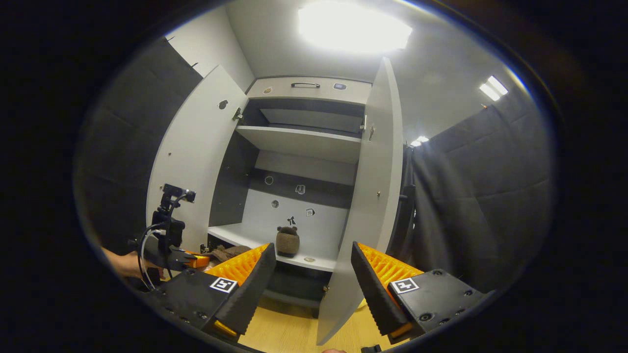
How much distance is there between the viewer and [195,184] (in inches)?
18.46

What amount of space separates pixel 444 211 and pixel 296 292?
1.005 metres

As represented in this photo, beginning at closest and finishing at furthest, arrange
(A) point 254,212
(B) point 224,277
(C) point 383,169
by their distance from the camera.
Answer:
1. (B) point 224,277
2. (C) point 383,169
3. (A) point 254,212

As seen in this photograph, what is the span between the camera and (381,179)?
0.216m

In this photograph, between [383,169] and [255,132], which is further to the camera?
[255,132]

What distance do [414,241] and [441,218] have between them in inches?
11.87

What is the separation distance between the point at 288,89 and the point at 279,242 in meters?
0.735

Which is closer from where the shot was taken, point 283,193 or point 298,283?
point 298,283

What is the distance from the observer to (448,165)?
82.1cm

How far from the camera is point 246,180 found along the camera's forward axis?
78.4cm

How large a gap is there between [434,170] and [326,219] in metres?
0.963

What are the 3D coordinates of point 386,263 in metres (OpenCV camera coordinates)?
(0.057, 0.075, 0.099)

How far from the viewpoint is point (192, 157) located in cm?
43.7

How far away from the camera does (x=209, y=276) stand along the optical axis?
0.064 meters

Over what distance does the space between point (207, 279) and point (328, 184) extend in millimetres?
706

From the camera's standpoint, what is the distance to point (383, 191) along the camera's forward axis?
194 millimetres

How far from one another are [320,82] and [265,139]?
1.342 ft

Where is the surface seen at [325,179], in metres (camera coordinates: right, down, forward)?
(0.047, -0.006, 0.762)

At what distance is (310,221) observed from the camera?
2.363 feet

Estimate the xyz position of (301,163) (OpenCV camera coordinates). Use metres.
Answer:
(-0.068, -0.098, 0.796)

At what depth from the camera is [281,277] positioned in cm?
54.5

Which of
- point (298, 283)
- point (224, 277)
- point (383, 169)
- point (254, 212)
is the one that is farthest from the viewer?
point (254, 212)
